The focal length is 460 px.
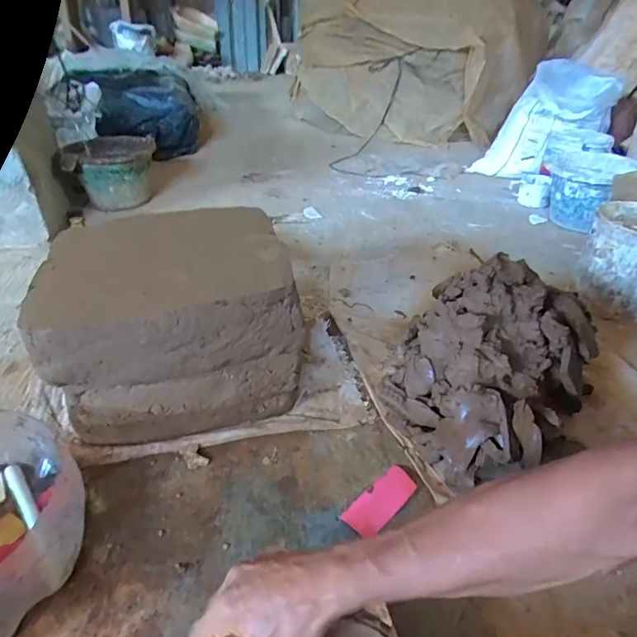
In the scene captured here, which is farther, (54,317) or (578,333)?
(578,333)

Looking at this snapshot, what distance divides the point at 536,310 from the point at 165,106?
1.509 metres

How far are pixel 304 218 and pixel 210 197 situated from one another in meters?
0.316

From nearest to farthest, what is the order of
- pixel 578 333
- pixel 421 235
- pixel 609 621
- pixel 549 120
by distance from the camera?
pixel 609 621 < pixel 578 333 < pixel 421 235 < pixel 549 120

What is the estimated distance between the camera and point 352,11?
194.3 centimetres

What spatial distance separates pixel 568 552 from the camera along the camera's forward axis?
317 mm

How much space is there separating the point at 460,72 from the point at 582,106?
71.9 cm

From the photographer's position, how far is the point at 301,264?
3.436 feet

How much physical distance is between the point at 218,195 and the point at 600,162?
1.079 meters

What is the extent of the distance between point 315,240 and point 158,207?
523 millimetres

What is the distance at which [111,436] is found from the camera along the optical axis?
633 mm

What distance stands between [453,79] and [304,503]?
198.1 cm

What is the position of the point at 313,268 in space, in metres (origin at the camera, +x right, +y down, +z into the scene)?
(-0.010, -0.113, 1.038)

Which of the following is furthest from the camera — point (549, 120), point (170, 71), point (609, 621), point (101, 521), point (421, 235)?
point (170, 71)

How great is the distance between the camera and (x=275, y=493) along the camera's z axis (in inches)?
22.98

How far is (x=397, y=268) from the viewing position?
1.054 meters

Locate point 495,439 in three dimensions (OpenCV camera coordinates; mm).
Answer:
(222, 152, 576)

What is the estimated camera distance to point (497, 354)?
1.888 ft

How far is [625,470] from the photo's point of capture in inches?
11.96

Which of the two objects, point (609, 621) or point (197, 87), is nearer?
point (609, 621)

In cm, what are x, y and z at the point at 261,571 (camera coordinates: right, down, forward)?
(-4.7, 20.8, 37.8)

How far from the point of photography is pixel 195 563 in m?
0.516

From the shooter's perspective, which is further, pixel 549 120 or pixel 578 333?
pixel 549 120
